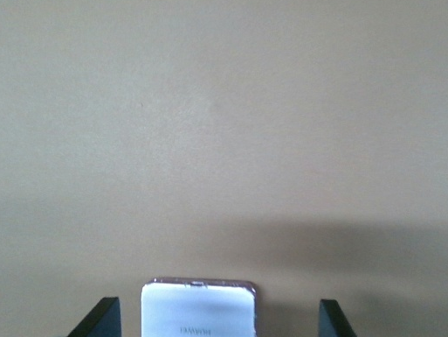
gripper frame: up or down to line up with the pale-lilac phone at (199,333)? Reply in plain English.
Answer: For pointing at the pale-lilac phone at (199,333), the required vertical shift in the gripper's own frame is down.
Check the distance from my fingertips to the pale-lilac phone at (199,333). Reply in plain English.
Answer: The distance from the fingertips to the pale-lilac phone at (199,333) is 6.8 cm.
